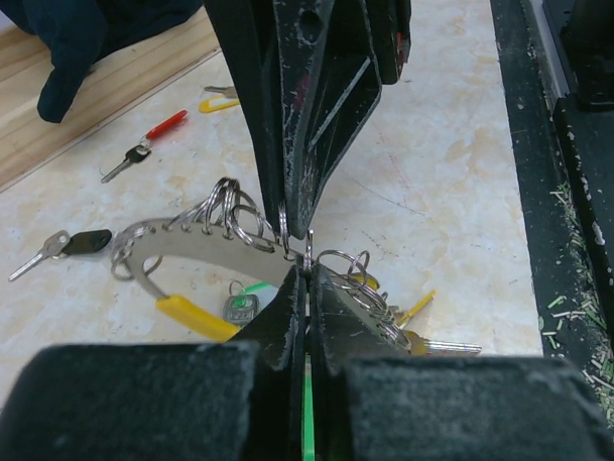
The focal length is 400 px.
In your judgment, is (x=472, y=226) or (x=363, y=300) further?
(x=472, y=226)

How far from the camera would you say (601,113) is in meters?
0.31

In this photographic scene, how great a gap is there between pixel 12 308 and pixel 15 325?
0.02 m

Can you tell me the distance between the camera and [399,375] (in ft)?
0.11

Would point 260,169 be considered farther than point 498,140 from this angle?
No

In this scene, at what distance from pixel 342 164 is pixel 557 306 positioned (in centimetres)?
18.2

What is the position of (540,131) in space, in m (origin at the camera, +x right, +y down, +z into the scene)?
(0.202, -0.085, 0.336)

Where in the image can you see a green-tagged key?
(307, 408)

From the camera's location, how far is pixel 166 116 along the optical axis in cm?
41.0

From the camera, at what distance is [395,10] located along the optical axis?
0.498ft

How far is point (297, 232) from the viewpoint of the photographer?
0.521 ft

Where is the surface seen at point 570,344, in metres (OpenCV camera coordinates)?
(0.155, 0.067, 0.230)

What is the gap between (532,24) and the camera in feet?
1.38

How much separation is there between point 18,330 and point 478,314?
0.31 m

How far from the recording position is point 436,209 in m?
0.28

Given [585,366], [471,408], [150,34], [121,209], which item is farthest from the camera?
[150,34]

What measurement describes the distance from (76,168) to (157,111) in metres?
0.10

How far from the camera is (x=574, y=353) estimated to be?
227 millimetres
